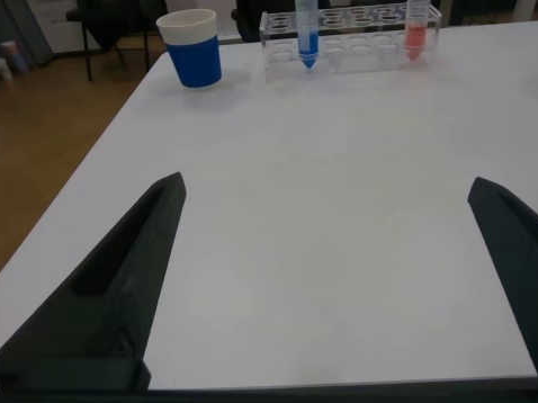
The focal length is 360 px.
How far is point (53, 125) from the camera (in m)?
2.01
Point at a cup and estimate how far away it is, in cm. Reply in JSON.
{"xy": [187, 26], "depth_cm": 44.1}
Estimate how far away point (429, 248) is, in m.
0.28
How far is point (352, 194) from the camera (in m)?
0.33
